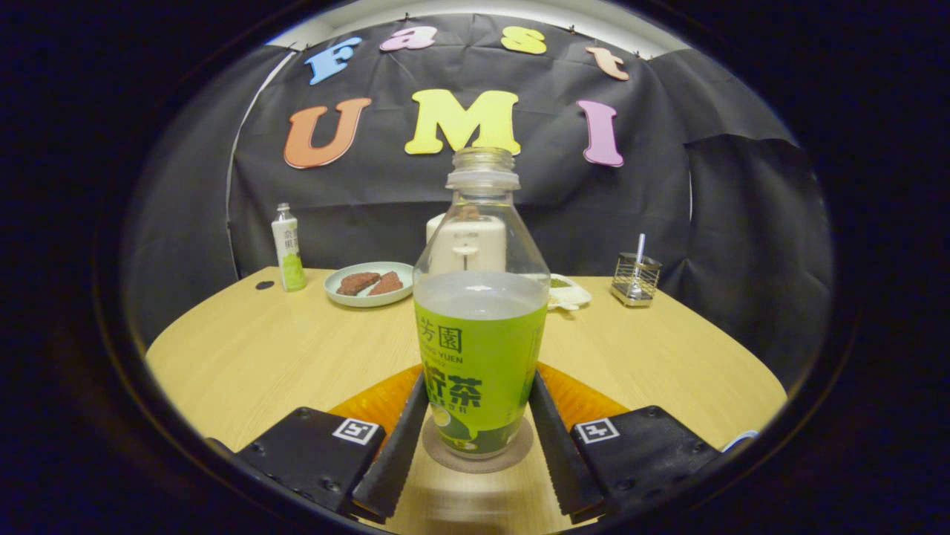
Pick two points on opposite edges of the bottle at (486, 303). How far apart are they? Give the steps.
Real size ~ 5.6 cm
Edges: (415, 303), (546, 303)
Size in the image = 546 - 415 = 131 px
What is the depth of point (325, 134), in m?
0.51
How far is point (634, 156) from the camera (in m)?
0.60
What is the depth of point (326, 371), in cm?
20.7
